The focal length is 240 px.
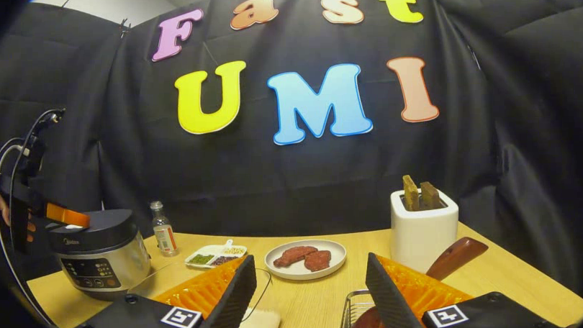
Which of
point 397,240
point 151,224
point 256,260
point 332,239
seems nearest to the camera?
point 397,240

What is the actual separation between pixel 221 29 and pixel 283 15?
291mm

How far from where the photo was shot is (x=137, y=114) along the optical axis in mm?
885

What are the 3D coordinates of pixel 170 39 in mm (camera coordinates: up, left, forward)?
(693, 623, 879)

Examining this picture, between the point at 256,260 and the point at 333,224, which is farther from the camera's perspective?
the point at 333,224

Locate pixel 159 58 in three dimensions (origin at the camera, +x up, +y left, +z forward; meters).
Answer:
(0.572, 0.656, 0.880)

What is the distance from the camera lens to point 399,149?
30.60 inches

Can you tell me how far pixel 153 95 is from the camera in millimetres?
877

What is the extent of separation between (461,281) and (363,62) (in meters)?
0.87

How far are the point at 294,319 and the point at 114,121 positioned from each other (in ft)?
3.92

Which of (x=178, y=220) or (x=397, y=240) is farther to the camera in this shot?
(x=178, y=220)

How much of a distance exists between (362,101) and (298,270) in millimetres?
672

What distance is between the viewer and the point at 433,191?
15.01 inches

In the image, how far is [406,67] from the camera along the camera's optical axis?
30.36 inches

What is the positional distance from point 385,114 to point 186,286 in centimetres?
84.6

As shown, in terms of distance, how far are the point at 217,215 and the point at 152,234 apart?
355 millimetres

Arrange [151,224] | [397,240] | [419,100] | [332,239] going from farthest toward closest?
[151,224] > [419,100] > [332,239] > [397,240]

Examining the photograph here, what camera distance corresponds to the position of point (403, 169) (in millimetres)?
776

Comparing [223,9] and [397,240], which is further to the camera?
[223,9]

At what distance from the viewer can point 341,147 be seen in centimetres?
80.2

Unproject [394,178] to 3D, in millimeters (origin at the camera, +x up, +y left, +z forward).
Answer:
(-59, -372, 780)

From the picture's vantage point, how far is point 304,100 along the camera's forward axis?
0.81 metres

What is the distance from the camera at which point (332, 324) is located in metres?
0.29
